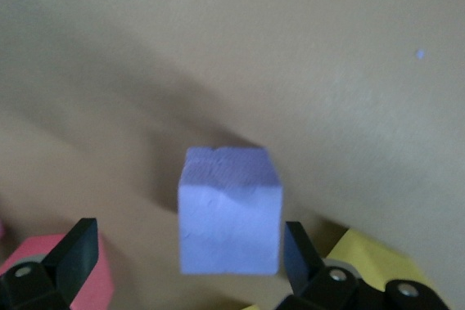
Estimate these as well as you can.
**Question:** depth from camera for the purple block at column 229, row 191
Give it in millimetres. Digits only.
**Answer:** 171

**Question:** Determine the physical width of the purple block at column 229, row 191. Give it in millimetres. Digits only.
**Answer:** 56

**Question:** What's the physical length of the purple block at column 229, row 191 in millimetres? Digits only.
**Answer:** 81

